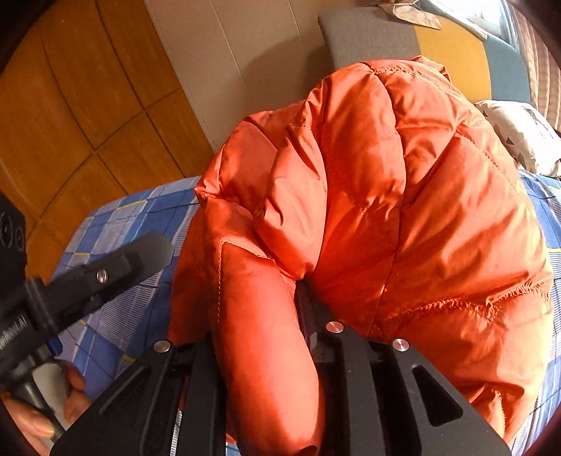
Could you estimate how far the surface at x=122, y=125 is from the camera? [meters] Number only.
0.740
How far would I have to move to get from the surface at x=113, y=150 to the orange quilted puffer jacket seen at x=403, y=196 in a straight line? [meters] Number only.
1.105
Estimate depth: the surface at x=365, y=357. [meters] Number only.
0.063
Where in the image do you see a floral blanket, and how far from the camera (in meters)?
Floral blanket not found.
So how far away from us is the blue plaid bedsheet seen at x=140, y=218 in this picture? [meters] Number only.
0.372
